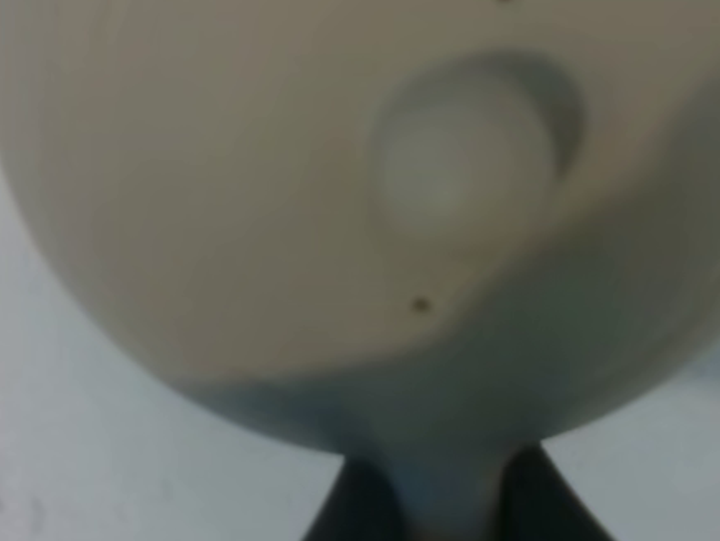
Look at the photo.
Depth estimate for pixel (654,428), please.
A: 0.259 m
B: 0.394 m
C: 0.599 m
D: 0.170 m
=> D
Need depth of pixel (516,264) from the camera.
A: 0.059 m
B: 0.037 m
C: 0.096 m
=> C
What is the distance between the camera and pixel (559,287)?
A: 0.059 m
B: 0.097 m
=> B
